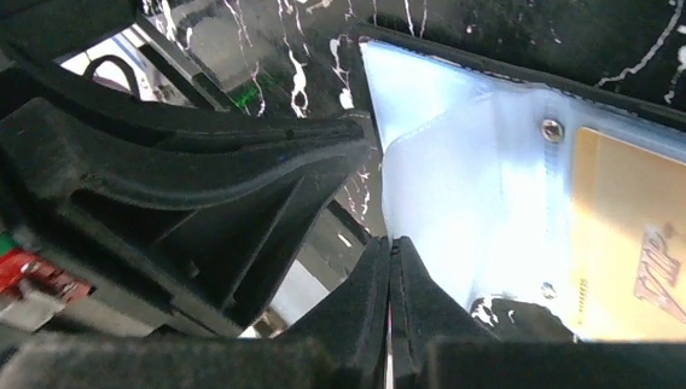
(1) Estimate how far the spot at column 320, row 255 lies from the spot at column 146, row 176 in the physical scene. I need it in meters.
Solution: 0.290 m
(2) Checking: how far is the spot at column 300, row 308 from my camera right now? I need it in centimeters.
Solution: 58.1 cm
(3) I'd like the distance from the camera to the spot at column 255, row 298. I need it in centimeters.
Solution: 18.0 cm
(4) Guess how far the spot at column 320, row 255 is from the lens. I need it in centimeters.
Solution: 40.0 cm
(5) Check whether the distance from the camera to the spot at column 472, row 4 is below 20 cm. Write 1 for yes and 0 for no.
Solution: 1
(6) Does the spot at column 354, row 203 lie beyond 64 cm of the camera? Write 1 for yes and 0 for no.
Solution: 0
